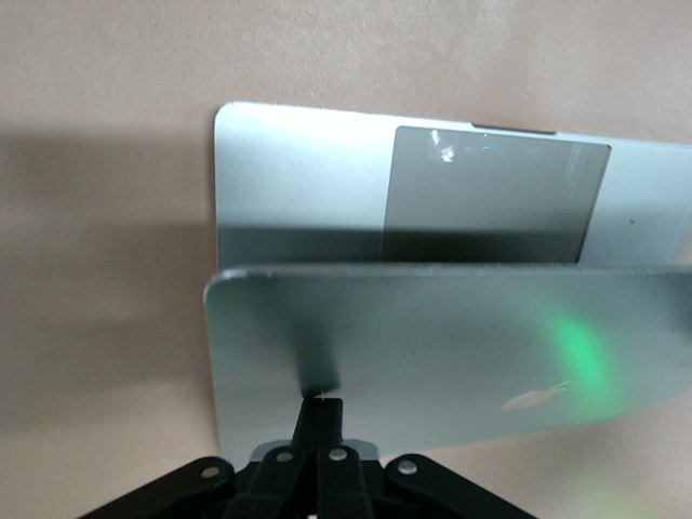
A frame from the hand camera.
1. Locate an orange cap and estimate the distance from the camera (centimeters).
The camera can't see the orange cap from here.
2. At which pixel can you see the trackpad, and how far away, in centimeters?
x=493, y=194, 23 centimeters
